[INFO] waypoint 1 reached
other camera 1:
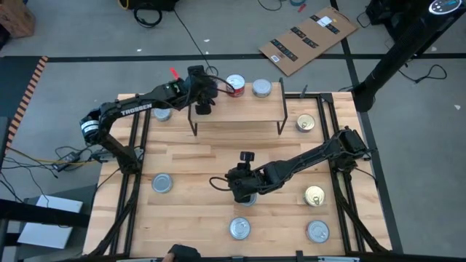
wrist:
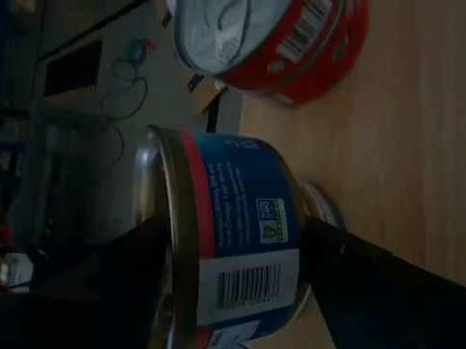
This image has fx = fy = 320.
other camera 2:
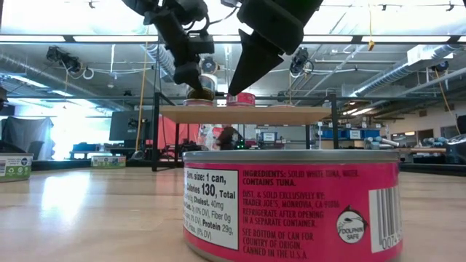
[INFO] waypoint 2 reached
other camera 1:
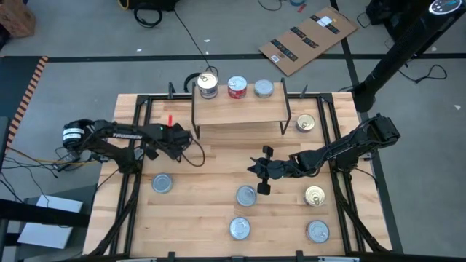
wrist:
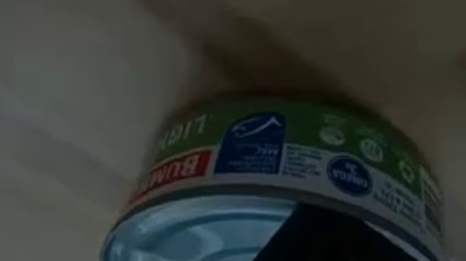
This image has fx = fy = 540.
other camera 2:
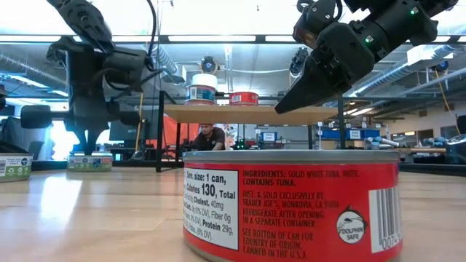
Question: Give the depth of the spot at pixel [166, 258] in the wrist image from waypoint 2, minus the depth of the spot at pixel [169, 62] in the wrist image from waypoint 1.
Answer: -1.82m.

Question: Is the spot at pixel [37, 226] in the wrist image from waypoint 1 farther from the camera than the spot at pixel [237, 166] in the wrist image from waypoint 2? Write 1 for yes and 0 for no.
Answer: 1

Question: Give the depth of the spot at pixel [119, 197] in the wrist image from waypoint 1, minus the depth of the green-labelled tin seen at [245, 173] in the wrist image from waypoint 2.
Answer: 2.05m.

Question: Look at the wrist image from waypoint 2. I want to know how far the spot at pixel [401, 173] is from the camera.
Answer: 0.11m.

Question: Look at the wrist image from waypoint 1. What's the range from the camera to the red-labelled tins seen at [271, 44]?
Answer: 0.14m.

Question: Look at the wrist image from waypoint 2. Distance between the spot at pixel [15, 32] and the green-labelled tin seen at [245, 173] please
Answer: 0.07m.

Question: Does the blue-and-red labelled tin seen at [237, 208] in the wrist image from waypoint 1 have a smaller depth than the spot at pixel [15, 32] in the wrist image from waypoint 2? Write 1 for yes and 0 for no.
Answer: 1

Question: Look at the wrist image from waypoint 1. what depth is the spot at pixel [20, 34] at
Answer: 3.55m.

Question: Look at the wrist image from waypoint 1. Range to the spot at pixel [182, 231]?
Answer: 0.08m.

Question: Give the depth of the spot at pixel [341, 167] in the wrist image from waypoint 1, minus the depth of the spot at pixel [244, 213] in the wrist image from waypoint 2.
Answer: 0.07m.

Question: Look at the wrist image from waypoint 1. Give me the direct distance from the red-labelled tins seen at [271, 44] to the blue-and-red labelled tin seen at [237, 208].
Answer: 0.08m.

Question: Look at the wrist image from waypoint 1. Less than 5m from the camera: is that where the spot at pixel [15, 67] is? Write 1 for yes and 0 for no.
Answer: 1

